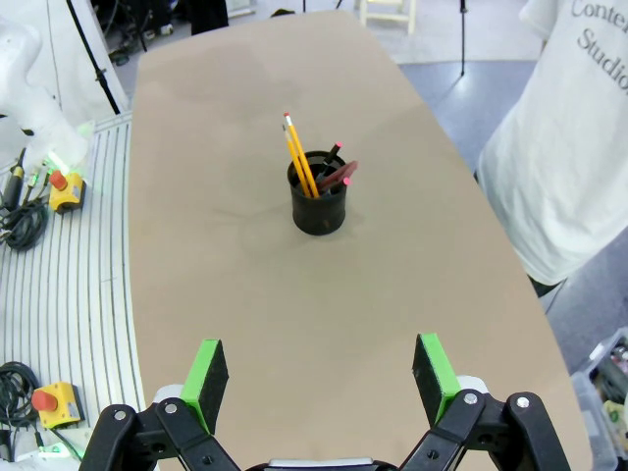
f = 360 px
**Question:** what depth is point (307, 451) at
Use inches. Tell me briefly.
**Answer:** From the lens, point (307, 451) is about 15.7 inches away.

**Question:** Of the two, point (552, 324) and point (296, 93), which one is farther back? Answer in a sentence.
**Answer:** Between point (552, 324) and point (296, 93), the object deeper in the scene is point (552, 324).

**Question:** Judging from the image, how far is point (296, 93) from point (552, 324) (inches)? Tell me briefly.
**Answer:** Point (296, 93) and point (552, 324) sit about 57.9 inches from each other.

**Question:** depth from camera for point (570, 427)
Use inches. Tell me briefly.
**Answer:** By my estimate, point (570, 427) is 15.1 inches from the camera.

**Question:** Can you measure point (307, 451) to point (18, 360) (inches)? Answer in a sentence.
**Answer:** Point (18, 360) lies at a distance from point (307, 451) of about 26.3 inches.

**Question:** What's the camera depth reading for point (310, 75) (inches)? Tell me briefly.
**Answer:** The camera is separated from point (310, 75) by 28.2 inches.

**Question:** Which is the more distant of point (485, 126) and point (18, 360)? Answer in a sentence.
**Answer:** Of point (485, 126) and point (18, 360), the one sitting further away is point (485, 126).

